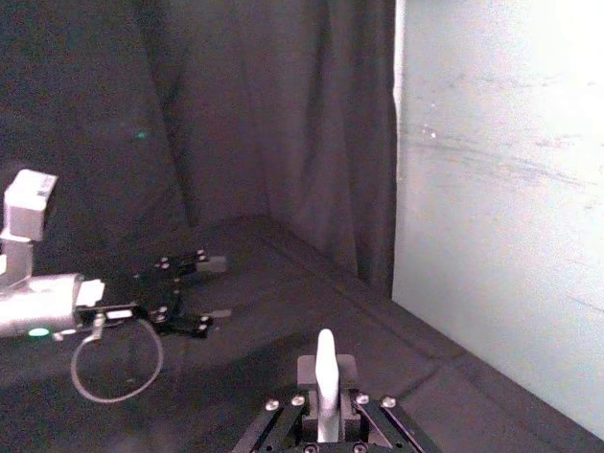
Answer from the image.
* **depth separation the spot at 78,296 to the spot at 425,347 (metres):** 0.08
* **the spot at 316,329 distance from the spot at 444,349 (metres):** 0.16
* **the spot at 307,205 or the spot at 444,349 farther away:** spot at 307,205
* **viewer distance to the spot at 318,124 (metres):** 0.85
